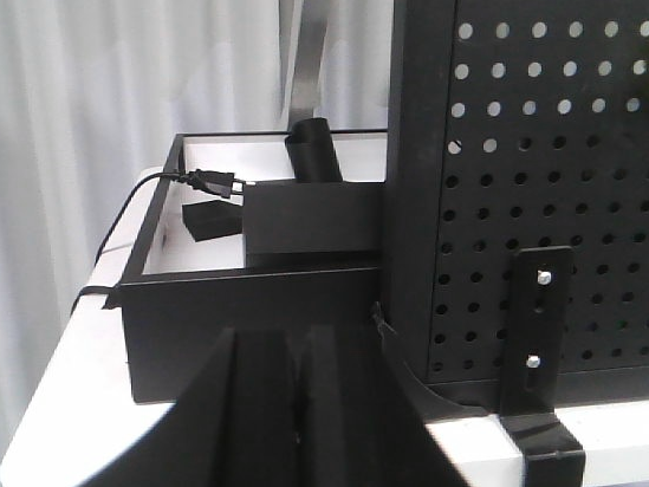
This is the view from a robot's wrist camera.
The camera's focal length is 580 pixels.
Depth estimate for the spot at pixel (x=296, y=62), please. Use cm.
64 centimeters.
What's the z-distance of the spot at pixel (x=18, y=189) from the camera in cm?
93 centimeters.
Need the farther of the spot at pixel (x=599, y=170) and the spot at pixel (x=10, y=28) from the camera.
The spot at pixel (x=10, y=28).
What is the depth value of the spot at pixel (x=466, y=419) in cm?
31 centimeters.
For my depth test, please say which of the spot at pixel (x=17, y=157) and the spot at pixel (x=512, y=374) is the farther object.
The spot at pixel (x=17, y=157).
